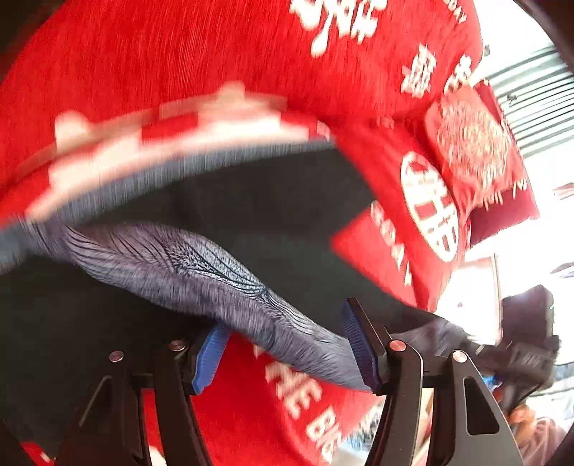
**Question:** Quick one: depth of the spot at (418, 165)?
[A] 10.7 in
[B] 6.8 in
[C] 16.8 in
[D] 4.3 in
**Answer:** C

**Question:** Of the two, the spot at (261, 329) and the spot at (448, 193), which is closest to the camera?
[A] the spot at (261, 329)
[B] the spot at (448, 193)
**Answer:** A

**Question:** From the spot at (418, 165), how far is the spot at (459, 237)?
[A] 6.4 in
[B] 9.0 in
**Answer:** B

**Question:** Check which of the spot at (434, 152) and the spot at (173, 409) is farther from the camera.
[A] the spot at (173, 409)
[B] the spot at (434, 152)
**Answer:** B

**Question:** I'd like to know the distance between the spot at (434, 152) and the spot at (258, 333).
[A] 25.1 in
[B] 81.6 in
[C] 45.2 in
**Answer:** A

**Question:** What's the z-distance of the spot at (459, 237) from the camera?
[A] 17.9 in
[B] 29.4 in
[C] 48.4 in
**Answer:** A

